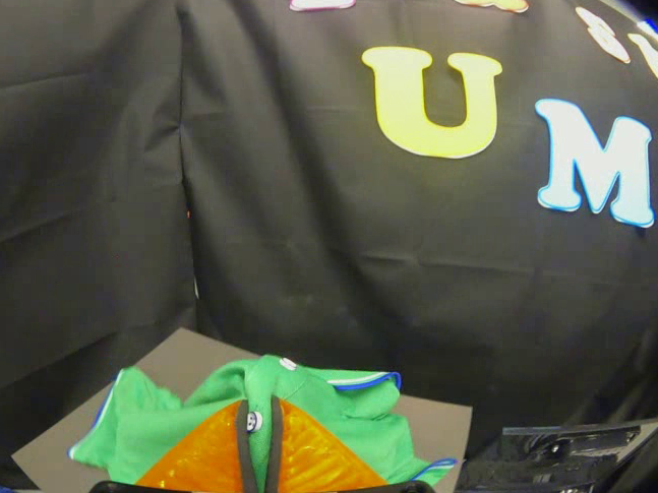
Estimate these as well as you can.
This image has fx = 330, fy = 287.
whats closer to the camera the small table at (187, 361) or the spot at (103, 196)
The closer one is the small table at (187, 361).
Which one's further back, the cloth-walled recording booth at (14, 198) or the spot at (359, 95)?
Looks like the spot at (359, 95).
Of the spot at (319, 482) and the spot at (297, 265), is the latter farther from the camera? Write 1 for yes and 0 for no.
1
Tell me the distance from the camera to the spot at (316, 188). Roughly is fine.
810 mm or so.
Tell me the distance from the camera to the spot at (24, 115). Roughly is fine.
I'd estimate 407 mm.
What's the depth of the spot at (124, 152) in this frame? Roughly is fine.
638 mm.
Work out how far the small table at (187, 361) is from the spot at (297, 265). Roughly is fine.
Around 546 mm, point to point.
